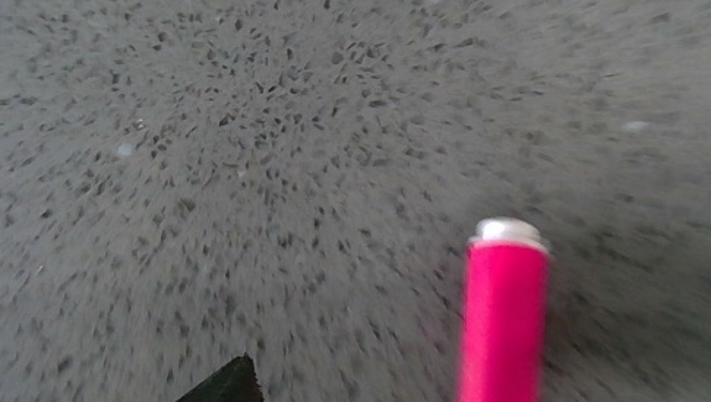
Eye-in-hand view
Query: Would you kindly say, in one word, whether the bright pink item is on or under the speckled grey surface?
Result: On
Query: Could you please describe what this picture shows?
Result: A bright pink cylindrical object with a silvery-white end lies on a speckled grey surface, with a dark pointed shape showing at the bottom edge.
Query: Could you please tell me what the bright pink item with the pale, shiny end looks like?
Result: A pen-like cylinder
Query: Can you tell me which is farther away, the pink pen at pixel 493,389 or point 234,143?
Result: Point 234,143
